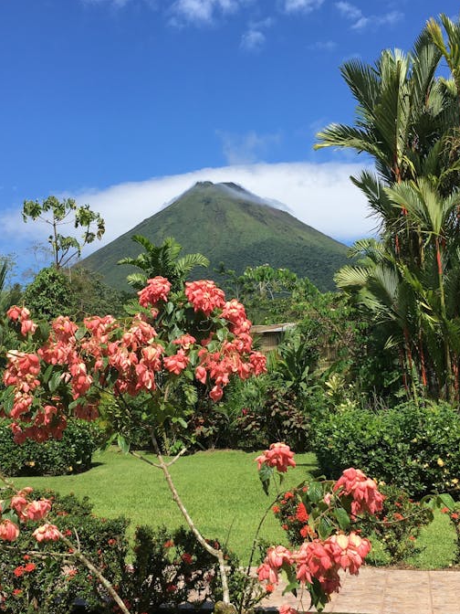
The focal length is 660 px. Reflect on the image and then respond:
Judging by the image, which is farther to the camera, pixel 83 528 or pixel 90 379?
pixel 83 528

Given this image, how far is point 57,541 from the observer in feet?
13.3

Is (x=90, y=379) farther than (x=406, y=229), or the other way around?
(x=406, y=229)

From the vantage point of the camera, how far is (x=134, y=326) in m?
3.00

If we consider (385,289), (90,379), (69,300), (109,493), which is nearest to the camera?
(90,379)

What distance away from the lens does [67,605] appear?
4.50 meters

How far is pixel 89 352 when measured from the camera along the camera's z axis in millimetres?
3136

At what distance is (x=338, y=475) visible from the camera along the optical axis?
9315 mm

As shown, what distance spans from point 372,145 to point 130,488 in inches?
297

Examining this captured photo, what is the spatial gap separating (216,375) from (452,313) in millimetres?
8577

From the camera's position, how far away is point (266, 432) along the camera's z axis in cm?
1375

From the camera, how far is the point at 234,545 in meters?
6.40

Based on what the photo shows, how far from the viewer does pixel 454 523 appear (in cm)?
592

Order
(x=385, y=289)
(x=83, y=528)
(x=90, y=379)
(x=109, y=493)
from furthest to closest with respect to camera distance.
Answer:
1. (x=385, y=289)
2. (x=109, y=493)
3. (x=83, y=528)
4. (x=90, y=379)

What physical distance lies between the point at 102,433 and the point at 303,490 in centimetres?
157

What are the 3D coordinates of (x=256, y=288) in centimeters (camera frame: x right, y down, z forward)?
(147, -99, 3624)

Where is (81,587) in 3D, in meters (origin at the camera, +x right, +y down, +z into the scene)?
(-1.03, 1.95, 4.45)

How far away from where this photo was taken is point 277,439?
13735 millimetres

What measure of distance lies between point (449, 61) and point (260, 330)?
418 inches

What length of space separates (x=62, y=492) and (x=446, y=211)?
766 cm

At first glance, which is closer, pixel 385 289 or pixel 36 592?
pixel 36 592

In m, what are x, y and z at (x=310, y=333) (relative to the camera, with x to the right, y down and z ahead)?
(1.98, 0.67, 16.21)

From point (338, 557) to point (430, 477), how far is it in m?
7.13
